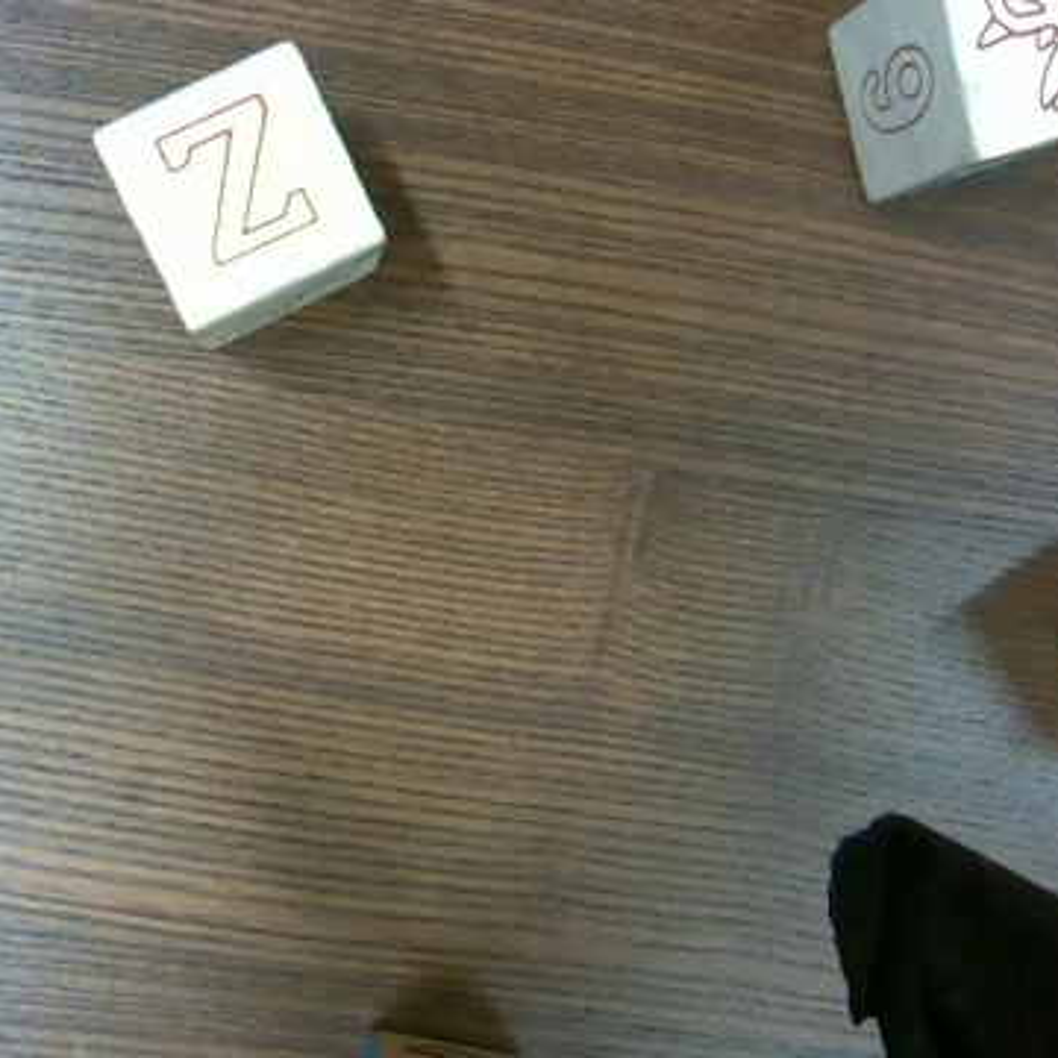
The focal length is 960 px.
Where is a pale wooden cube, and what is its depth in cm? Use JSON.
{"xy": [980, 77], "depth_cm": 13.6}
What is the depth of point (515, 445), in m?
0.168
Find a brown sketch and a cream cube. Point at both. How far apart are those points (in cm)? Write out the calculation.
Brown sketch: pixel (897, 89), depth: about 14.8 cm
Cream cube: pixel (224, 160), depth: about 13.1 cm
Difference across the image: about 10.4 cm
Depth difference = 14.8 - 13.1 = 1.7 cm
Distance = sqrt(difference across the image^2 + depth difference^2) = sqrt(10.4^2 + 1.7^2) = 10.5 cm
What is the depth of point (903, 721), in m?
0.179
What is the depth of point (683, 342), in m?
0.168
